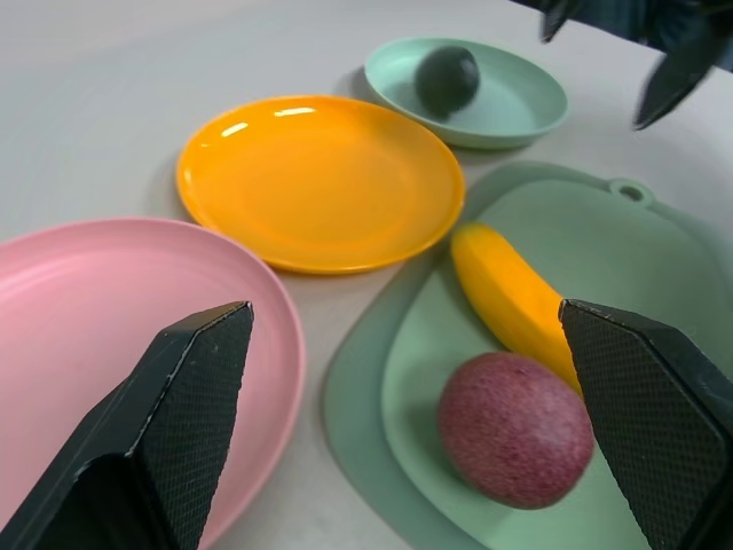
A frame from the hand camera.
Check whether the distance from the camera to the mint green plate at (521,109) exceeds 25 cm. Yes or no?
Yes.
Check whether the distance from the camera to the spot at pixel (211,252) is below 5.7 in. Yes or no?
No.
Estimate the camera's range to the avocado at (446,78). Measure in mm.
379 mm.
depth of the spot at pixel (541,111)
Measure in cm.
42.2 cm.
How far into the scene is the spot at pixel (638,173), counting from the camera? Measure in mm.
376 mm.
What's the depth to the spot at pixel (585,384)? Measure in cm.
8.8 cm.
